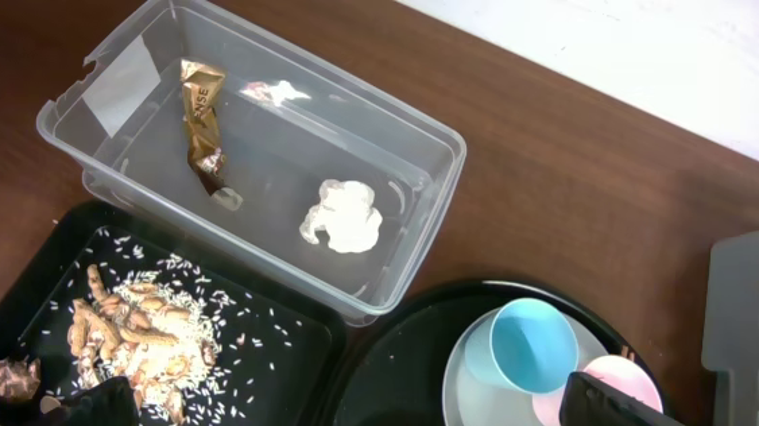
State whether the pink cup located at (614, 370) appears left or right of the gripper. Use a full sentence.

To bring the tool in line with the pink cup located at (614, 370), nudge it right.

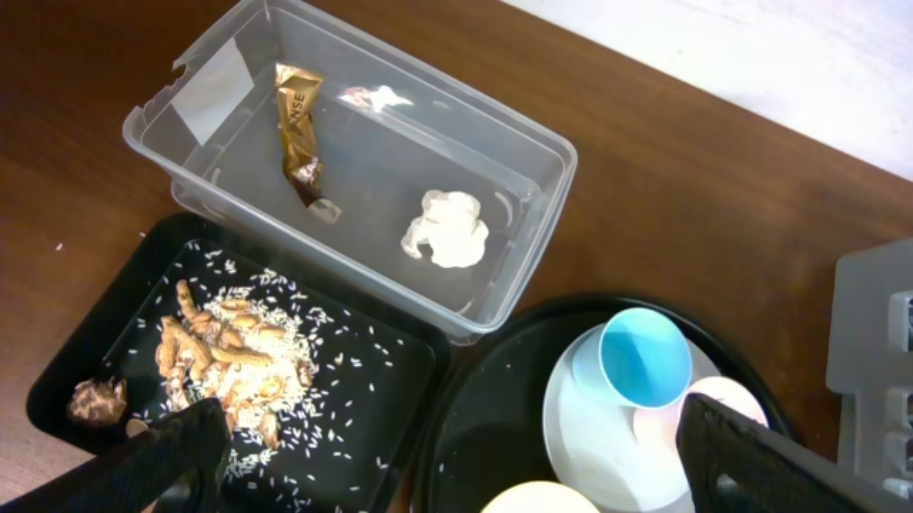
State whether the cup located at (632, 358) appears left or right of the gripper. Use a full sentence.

To bring the tool in line with the cup located at (632, 358), nudge it right.

